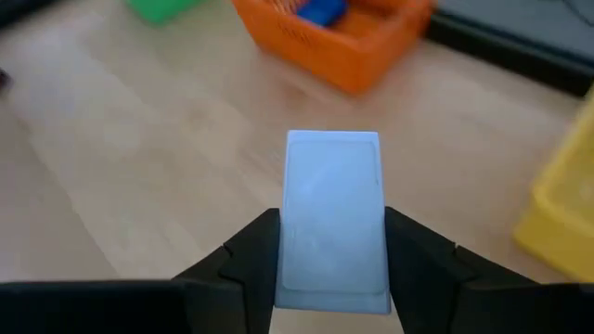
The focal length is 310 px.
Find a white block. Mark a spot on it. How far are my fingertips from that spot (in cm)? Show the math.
Where the fingertips would meet: at (331, 222), depth: about 10.9 cm
White block: at (332, 255), depth: about 9.2 cm
Forward = object depth - fingertip depth = 9.2 - 10.9 = -1.7 cm
Right of the fingertips: about -0.1 cm
Down from the fingertips: about 0.7 cm
Total distance = sqrt(forward^2 + right^2 + down^2) = sqrt((-1.7)^2 + (-0.1)^2 + 0.7^2) = 1.8 cm
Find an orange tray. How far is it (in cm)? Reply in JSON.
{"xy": [347, 51], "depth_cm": 20.3}
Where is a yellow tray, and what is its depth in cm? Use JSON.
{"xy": [553, 232], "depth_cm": 13.6}
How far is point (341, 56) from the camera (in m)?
0.21
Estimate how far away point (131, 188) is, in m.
0.22
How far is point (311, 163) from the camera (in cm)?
10.4
